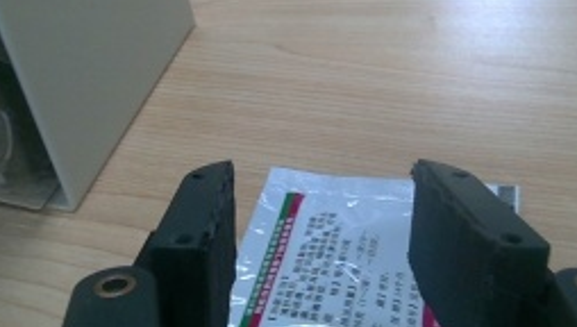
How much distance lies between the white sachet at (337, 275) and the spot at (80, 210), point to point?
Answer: Straight line: 10.2 cm.
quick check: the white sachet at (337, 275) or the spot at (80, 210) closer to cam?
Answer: That would be the white sachet at (337, 275).
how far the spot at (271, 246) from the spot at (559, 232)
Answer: Around 9.2 cm.
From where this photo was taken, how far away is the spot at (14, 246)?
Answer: The camera is 17.8 cm from the spot at (14, 246).
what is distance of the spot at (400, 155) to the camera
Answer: It's roughly 18.4 cm from the lens.
